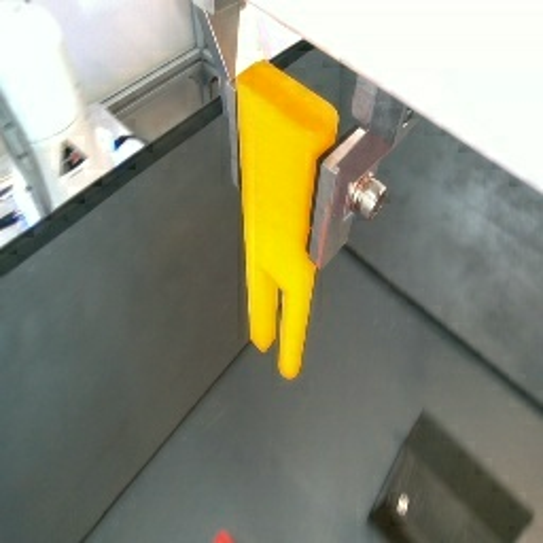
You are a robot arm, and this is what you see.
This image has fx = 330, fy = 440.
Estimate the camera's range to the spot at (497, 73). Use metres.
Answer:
About 0.062 metres
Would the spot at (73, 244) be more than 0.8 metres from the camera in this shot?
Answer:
No
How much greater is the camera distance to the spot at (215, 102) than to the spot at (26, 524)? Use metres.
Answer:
About 0.129 metres
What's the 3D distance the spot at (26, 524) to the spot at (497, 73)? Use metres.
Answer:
About 0.430 metres
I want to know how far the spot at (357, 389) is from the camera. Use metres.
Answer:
About 0.428 metres
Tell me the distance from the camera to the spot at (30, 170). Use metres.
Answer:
About 0.420 metres
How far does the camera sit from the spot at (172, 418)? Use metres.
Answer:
About 0.396 metres
